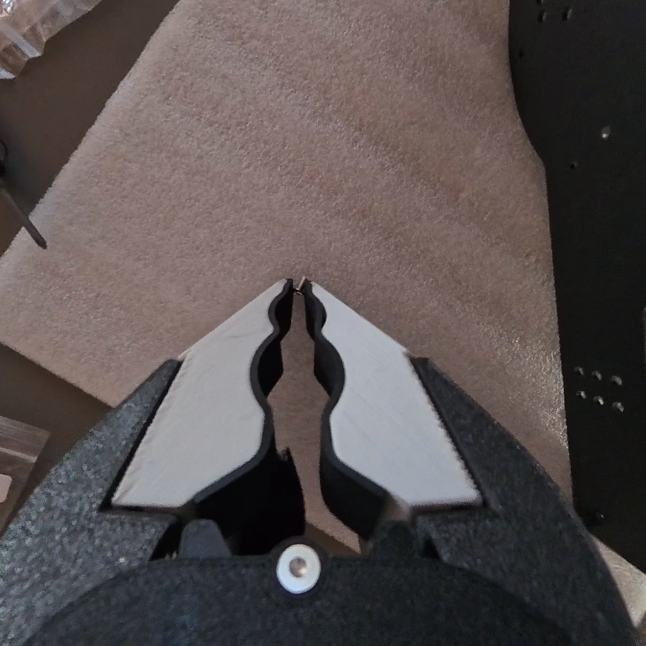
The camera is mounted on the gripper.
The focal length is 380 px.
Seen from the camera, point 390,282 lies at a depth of 16.1 cm.
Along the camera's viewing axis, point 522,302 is 17.0 cm out.
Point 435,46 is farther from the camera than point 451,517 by 10.0 cm.
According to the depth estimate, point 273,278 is 15.4 cm from the camera.
